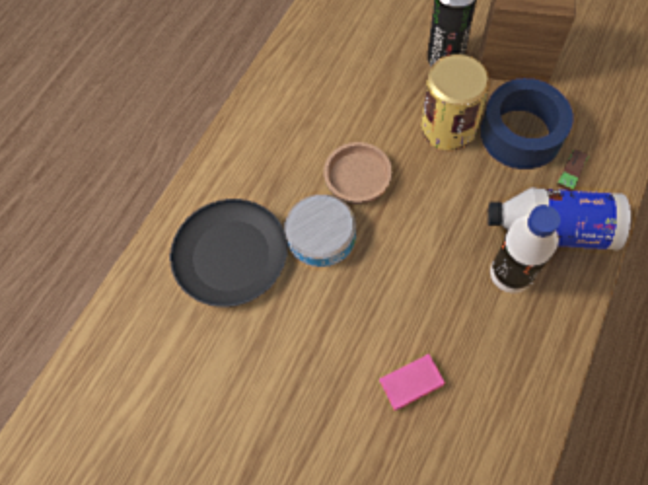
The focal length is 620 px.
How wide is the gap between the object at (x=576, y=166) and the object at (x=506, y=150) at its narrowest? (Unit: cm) 1.6 centimeters
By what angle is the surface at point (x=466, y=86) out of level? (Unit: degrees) 0°
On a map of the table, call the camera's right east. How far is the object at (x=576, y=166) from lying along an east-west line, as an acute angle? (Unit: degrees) 60°
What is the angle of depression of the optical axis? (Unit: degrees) 67°
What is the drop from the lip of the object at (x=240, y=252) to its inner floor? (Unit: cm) 1.5 centimeters
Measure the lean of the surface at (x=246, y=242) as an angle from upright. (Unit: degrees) 90°
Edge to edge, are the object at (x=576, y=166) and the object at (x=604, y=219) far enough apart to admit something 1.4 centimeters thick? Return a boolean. true
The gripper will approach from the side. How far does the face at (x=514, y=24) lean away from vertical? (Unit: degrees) 0°
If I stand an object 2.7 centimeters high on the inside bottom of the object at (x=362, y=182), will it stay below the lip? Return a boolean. false
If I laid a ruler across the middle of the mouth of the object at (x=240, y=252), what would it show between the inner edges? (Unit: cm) 13.6 centimeters
